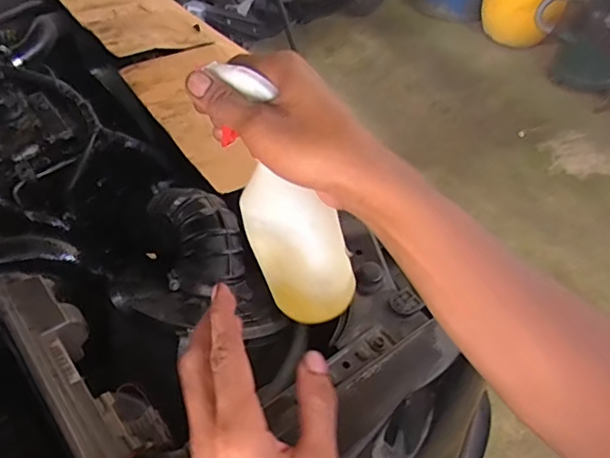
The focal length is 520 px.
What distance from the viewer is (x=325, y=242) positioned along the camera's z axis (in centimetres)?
39.8

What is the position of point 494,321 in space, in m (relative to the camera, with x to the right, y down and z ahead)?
(0.120, 0.059, 0.328)

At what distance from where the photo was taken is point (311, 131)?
313 mm

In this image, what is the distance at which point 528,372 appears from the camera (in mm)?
329

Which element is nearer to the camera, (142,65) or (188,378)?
(188,378)

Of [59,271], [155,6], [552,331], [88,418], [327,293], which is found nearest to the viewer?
[552,331]

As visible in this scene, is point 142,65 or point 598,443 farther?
point 142,65

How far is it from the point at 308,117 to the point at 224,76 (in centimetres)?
8.0

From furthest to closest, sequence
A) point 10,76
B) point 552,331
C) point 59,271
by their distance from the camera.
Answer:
point 10,76, point 59,271, point 552,331

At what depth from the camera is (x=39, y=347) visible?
494 millimetres

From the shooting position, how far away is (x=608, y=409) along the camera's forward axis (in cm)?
31.6

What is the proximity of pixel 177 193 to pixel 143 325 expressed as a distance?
19.5 cm

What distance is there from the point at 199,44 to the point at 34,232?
0.458m

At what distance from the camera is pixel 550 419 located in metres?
0.333

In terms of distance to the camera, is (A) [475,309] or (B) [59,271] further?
(B) [59,271]

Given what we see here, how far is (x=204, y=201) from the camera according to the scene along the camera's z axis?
70.5 centimetres

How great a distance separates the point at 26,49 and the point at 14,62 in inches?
1.76

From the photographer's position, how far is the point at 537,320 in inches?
12.71

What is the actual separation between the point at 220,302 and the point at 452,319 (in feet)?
0.500

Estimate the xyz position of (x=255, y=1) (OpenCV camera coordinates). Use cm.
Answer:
(-25.7, -119.4, 269.3)

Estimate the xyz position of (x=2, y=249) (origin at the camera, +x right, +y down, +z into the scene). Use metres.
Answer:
(-0.430, 0.029, 0.749)

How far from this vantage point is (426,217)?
1.058 ft

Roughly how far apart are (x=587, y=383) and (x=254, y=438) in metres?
0.205
